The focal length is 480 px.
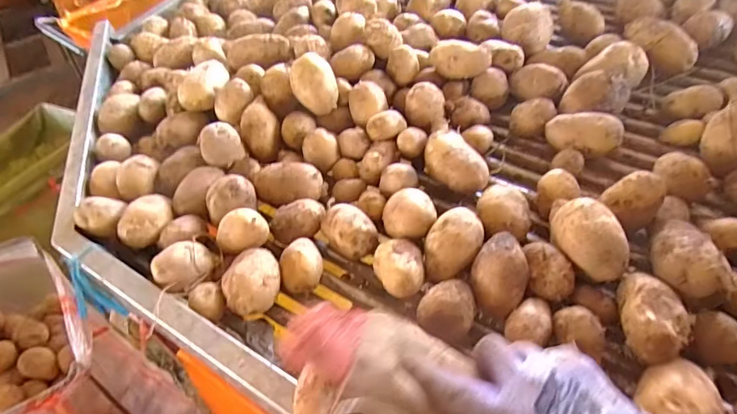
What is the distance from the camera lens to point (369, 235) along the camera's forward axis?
0.52 m

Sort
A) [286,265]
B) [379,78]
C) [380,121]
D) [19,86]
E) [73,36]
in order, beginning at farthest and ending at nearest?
[19,86] > [73,36] > [379,78] > [380,121] > [286,265]

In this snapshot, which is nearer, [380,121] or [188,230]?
[188,230]

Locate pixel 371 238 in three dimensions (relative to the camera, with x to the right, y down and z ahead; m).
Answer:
(0.003, 0.035, 0.517)

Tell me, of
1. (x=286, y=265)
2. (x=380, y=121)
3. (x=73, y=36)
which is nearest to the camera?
(x=286, y=265)

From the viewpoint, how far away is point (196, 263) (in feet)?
1.64

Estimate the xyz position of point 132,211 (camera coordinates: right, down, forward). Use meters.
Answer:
(-0.272, 0.005, 0.547)

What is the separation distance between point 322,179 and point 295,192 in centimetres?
4.7

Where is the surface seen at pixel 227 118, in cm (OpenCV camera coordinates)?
(-19.0, -11.9, 63.9)

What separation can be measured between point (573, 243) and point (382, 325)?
8.82 inches

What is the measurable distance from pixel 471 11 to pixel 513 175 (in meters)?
0.32

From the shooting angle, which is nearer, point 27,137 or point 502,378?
point 502,378

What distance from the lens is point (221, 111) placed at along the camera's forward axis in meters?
0.64

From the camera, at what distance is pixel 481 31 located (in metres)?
0.73

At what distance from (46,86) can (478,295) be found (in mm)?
2125

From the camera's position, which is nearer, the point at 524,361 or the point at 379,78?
the point at 524,361

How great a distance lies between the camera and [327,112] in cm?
62.8

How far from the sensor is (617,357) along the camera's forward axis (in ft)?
1.41

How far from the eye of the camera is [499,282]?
44.5cm

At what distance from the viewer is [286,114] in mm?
651

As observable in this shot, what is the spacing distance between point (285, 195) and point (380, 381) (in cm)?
31.5

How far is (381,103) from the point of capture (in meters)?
0.63

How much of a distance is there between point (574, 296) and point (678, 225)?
0.12 m
